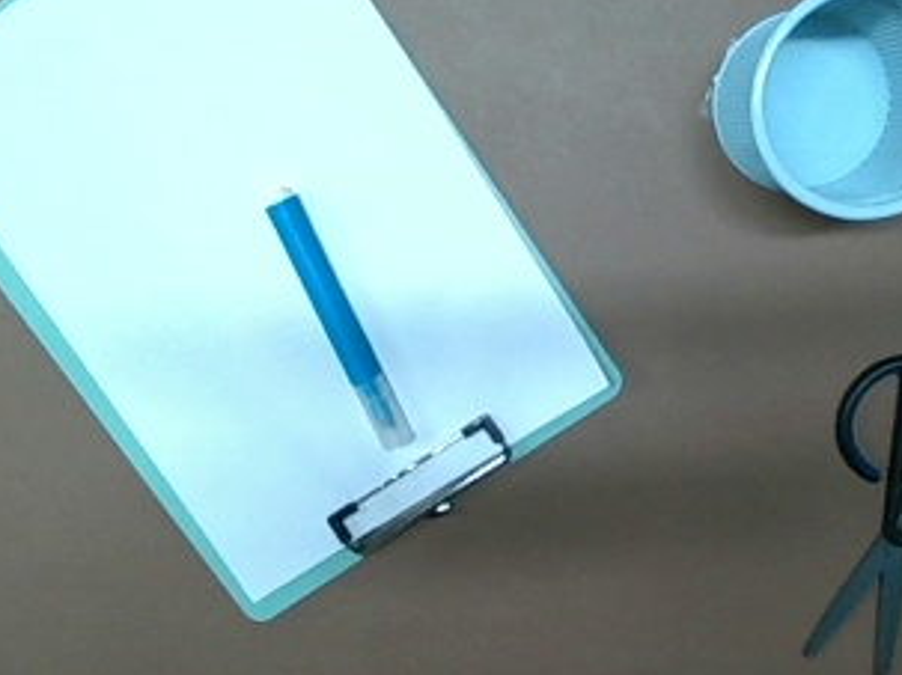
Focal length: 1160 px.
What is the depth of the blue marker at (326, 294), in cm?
54.8
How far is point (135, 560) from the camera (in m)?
0.574
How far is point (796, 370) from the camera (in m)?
0.548
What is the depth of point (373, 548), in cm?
56.4
